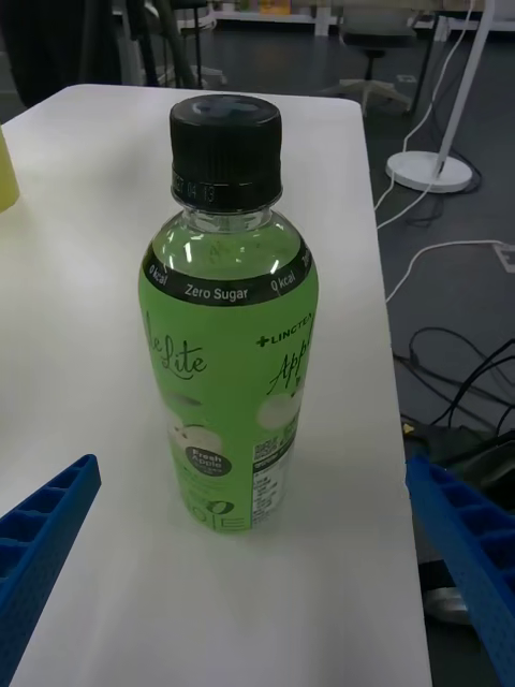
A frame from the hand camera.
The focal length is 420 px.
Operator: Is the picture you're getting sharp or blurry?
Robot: Slightly soft, but mostly clear
Operator: Camera distance of the plastic bottle @ <227, 323>? [mm]
Robot: 125 millimeters
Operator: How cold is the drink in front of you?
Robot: I can't tell from a photo
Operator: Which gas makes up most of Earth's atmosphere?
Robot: Nitrogen
Operator: How far away does pixel <471, 66> sit from the point where this was shot? [mm]
Robot: 1869 millimeters
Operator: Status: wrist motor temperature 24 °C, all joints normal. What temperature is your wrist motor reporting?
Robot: My wrist motor is at 24 °C.
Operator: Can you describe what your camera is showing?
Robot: A green drink bottle with a black cap stands on a white table between my blue gripper fingers, with an office chair and cables on the floor behind.
Operator: Which is farther out, pixel <453, 180> or pixel <46, 338>?
Robot: pixel <453, 180>
